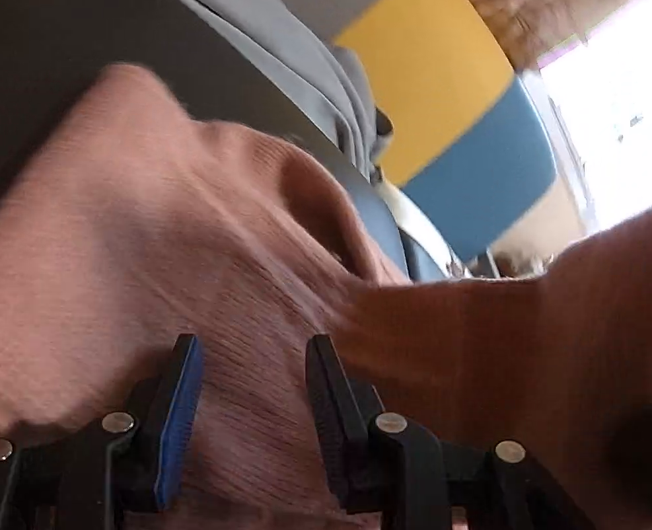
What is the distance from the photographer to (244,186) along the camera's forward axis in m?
0.194

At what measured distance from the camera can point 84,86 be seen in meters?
0.156

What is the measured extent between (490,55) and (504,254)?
92.7 cm

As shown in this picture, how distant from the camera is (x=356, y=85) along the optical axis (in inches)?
30.05

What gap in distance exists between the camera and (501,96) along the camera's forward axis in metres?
0.934

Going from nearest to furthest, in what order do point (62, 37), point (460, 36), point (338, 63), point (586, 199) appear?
point (62, 37) → point (338, 63) → point (460, 36) → point (586, 199)

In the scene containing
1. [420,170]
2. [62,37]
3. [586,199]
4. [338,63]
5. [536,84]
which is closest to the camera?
[62,37]

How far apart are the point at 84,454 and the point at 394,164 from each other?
0.977 metres

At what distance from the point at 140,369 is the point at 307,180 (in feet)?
0.512

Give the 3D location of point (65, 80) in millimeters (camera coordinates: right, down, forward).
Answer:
(-117, -85, 146)

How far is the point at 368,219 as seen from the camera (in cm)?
37.8

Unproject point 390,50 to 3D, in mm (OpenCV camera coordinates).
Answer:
(161, -470, 817)

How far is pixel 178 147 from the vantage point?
6.22 inches

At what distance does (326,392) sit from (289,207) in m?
0.145

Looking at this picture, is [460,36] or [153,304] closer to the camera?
[153,304]

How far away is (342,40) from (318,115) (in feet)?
0.991

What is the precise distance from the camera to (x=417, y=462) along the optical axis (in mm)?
74

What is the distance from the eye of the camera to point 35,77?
0.131 metres

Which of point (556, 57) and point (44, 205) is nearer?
point (44, 205)

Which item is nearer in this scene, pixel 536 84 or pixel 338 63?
pixel 338 63

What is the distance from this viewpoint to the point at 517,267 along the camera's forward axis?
155.7cm

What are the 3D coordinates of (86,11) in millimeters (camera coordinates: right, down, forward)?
(-139, -155, 181)

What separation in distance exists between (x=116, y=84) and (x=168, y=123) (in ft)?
0.093
